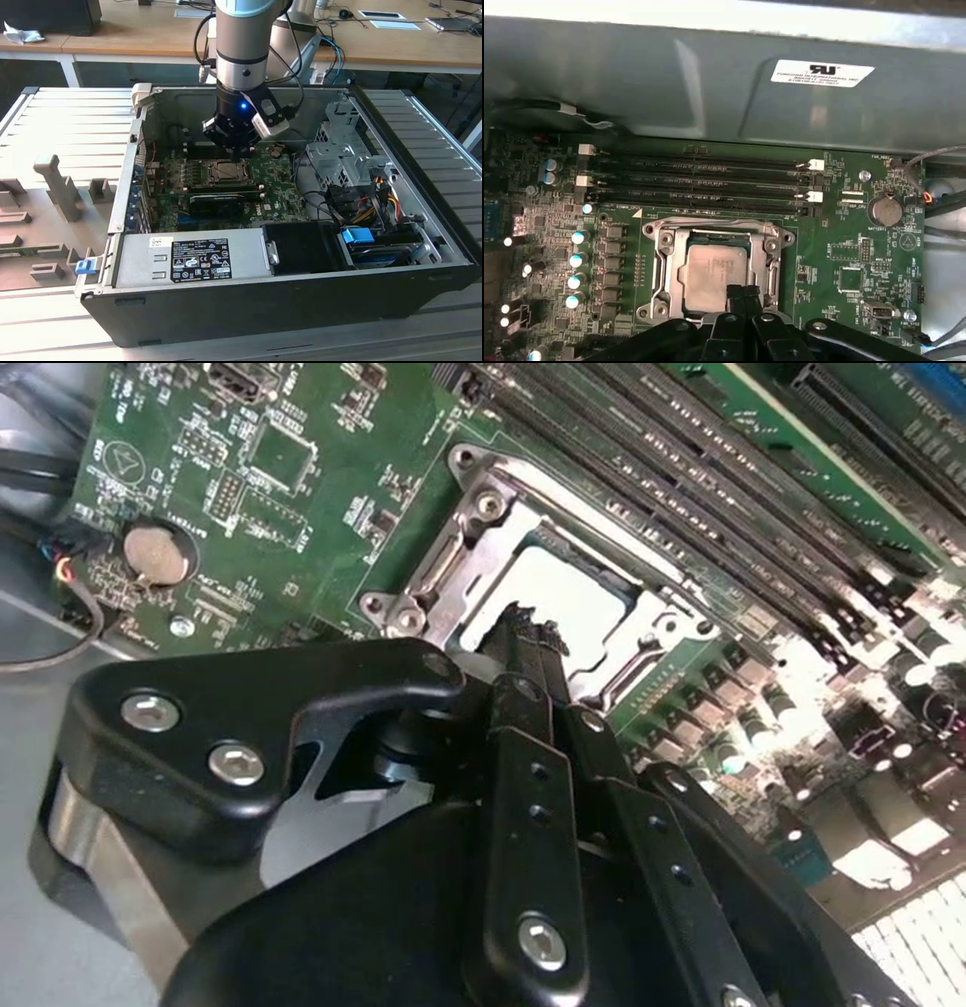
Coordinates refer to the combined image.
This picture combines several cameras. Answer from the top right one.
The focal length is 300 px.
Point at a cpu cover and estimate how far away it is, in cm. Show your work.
Pixel: (671, 265)
Opposite edges: (654, 270), (780, 275)
Span in pixels = √((780 - 654)² + (275 - 270)²) = 126 px
Real span ≈ 8.3 cm
Depth = focal length × real span / span in pixels = 300 × 8.3 / 126 = 19.8 cm
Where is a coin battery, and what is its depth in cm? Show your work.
Pixel: (884, 210)
Opposite edges: (869, 212), (902, 212)
Span in pixels = 902 - 869 = 33 px
Real span ≈ 2.2 cm
Depth = focal length × real span / span in pixels = 300 × 2.2 / 33 = 20.0 cm
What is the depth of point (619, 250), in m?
0.194
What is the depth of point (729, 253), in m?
0.194
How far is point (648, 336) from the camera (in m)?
0.101
